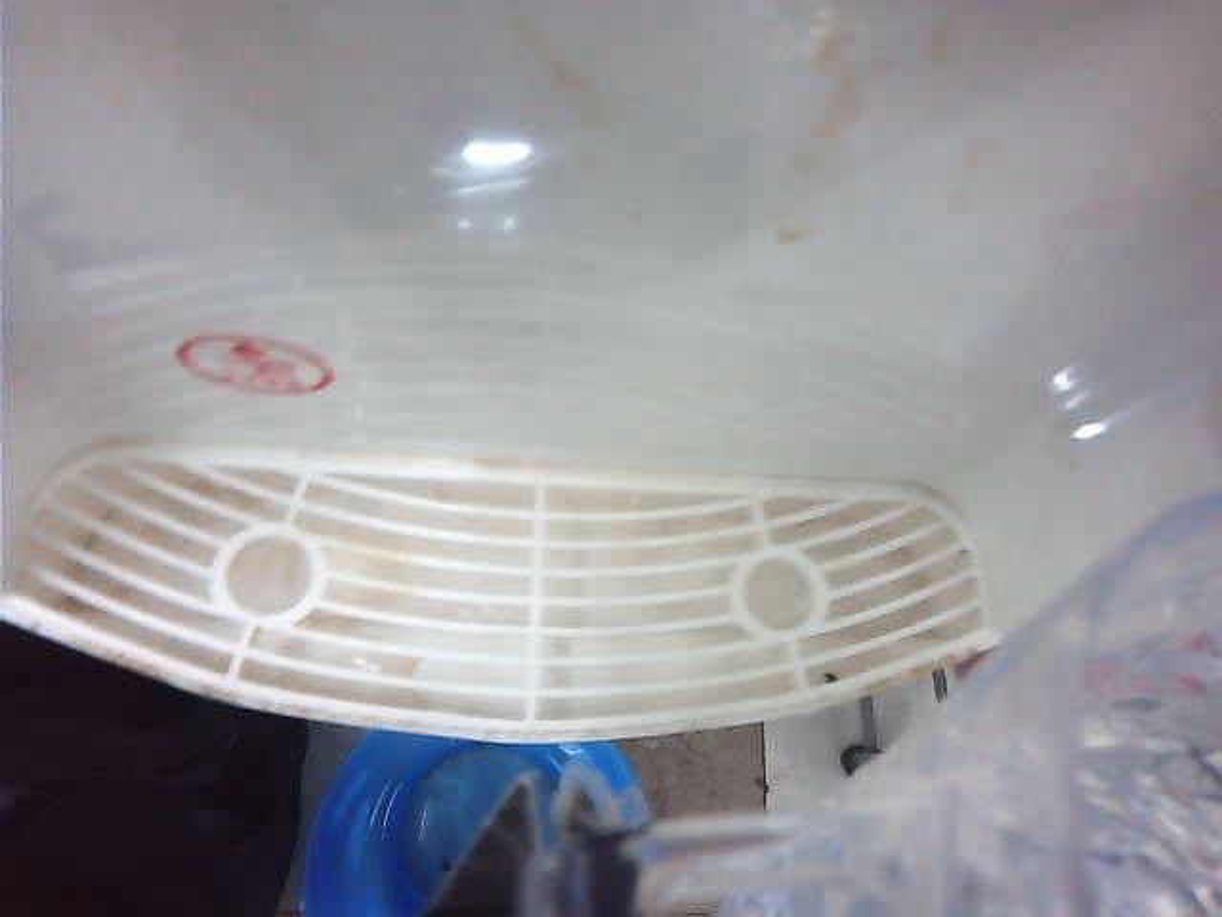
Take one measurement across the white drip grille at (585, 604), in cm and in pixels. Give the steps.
Real size ≈ 22.6 cm
Endpoints: (19, 572), (987, 628)
Apparent size = √((987 − 19)² + (628 − 572)²) = 970 px
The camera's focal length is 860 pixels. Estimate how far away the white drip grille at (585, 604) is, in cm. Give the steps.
Depth = focal length × real size ÷ apparent size = 860 × 22.6 ÷ 970 = 20.0 cm
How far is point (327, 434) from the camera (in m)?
0.20
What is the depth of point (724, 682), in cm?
20.9
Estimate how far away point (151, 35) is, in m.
0.09
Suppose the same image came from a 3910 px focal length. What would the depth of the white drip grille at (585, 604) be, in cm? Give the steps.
Depth = focal length × real size ÷ apparent size = 3910 × 22.6 ÷ 970 = 91.1 cm
